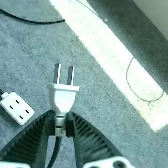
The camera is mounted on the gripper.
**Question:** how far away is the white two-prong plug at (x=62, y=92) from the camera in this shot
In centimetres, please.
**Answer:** 12.7 cm

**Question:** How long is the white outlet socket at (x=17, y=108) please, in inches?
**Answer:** 2.3 in

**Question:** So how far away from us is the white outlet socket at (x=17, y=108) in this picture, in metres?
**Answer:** 0.239 m

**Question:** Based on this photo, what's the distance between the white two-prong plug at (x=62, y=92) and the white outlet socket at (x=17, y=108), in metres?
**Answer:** 0.138 m

